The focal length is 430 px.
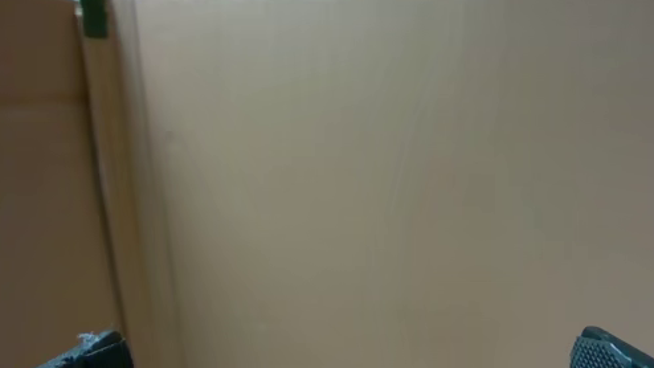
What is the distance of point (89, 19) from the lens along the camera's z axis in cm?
63.4

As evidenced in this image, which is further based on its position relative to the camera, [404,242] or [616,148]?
[404,242]

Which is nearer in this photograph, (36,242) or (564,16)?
(564,16)

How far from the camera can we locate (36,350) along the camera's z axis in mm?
595

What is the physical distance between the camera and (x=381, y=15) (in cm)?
54.7

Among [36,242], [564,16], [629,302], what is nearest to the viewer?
[564,16]

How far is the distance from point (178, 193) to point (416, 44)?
0.445 metres

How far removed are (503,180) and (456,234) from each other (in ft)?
0.322

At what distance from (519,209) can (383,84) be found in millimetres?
242

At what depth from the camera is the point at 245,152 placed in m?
0.664

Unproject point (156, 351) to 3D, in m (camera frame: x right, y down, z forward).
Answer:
(-0.308, 0.304, 0.785)

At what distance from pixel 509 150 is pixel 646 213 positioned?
17.9cm

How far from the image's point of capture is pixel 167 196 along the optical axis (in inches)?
28.87

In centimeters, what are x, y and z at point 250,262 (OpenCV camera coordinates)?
(-12.4, 13.0, 71.2)

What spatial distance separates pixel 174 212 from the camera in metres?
0.737

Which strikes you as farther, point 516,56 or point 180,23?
point 180,23

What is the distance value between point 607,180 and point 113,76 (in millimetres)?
701

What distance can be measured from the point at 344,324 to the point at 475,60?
0.438 metres

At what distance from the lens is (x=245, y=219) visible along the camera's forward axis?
0.694 meters

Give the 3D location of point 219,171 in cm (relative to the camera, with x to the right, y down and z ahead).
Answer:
(-16.8, -1.9, 68.7)

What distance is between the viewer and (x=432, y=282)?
1.996ft

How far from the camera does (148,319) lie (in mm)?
760

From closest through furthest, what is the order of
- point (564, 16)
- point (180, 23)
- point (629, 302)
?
point (564, 16), point (629, 302), point (180, 23)
